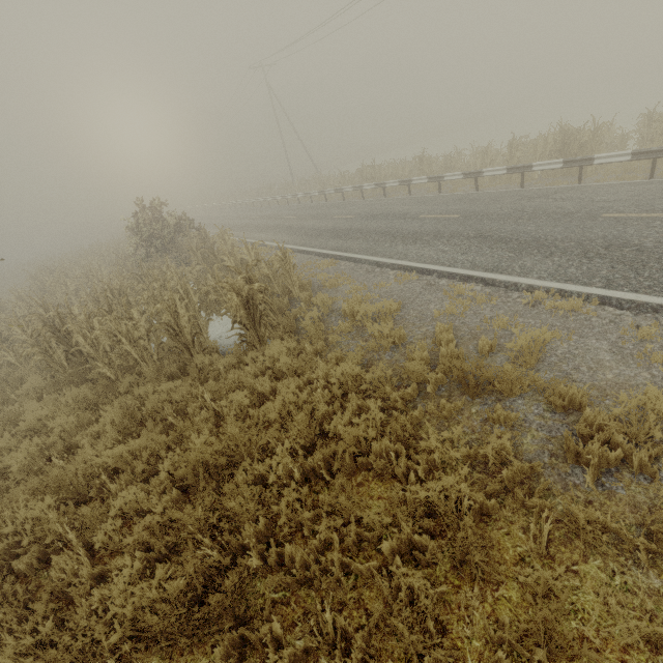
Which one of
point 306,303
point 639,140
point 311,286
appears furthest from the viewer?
point 639,140

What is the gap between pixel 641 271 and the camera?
18.9ft

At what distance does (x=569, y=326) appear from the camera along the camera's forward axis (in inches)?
210

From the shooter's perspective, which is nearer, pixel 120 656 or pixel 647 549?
pixel 647 549

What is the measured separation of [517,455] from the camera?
379 cm

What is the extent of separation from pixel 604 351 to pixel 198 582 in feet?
19.0

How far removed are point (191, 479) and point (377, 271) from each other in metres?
7.11

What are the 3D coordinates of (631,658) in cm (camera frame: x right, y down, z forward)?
(205, 224, 227)

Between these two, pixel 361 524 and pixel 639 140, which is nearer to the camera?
pixel 361 524

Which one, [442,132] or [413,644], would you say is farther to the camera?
[442,132]

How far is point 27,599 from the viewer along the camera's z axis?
371 centimetres

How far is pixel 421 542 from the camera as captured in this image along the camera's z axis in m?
3.19

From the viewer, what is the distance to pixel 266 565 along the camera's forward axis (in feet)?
11.8

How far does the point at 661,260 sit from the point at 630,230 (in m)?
1.61

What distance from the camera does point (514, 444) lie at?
153 inches

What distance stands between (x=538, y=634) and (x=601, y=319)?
4.67 metres

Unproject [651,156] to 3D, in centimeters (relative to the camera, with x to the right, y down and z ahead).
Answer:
(935, -511, 970)

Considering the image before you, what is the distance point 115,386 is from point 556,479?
802 centimetres

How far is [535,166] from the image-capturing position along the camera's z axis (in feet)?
40.3

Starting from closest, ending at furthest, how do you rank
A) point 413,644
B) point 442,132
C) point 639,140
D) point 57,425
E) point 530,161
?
1. point 413,644
2. point 57,425
3. point 639,140
4. point 530,161
5. point 442,132

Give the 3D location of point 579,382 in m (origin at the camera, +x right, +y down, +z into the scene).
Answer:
(3.24, 0.67, 4.33)

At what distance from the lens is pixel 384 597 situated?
3061 mm

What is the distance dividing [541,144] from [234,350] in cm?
1485
